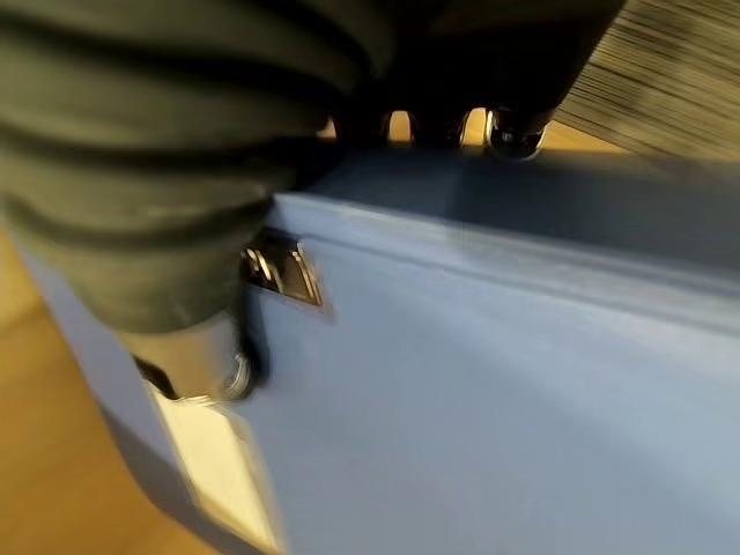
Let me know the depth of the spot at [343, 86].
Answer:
Around 7.3 centimeters
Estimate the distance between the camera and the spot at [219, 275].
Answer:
Around 8.8 centimeters
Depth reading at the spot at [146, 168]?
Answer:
Around 6.4 centimeters
